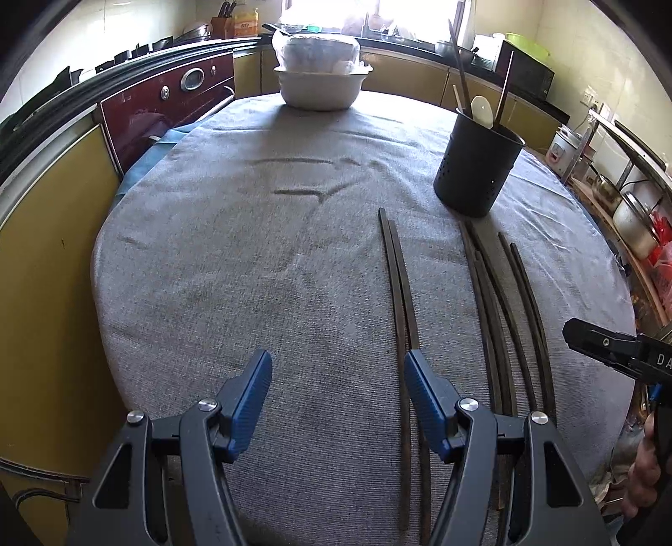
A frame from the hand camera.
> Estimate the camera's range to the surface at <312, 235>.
207 millimetres
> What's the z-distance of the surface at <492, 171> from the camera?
201 millimetres
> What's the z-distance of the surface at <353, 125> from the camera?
366 millimetres
